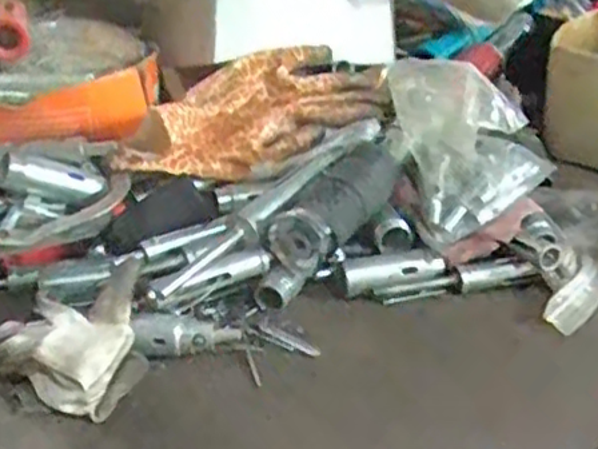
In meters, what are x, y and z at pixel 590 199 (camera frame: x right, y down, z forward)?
(0.218, -0.018, 0.592)

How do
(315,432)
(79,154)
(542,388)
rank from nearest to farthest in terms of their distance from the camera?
(315,432) → (542,388) → (79,154)

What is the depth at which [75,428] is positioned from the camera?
412 mm

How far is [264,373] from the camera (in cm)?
45.4

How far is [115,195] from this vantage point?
0.506 m

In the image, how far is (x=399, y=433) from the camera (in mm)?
420

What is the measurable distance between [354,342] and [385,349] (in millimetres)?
20

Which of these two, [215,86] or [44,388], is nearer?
[44,388]

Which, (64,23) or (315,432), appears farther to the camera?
(64,23)

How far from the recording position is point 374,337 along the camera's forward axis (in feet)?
1.604

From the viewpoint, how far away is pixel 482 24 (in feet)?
2.228

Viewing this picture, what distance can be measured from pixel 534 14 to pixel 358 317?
40.3 centimetres

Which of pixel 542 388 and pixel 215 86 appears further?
pixel 215 86

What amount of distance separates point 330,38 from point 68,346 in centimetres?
36.3

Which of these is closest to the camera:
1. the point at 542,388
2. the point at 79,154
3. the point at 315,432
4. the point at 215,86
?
the point at 315,432

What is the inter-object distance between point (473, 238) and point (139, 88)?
25.8 cm

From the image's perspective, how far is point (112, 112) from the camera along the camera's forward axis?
551 millimetres

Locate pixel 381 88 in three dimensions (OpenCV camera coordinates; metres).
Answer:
(0.064, -0.106, 0.618)

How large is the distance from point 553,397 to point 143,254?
0.854 ft

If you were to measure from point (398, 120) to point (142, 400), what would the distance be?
27.4 centimetres

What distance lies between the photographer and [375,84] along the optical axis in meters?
0.620

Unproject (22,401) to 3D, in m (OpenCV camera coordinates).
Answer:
(-0.147, 0.094, 0.414)

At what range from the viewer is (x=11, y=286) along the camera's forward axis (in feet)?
1.675
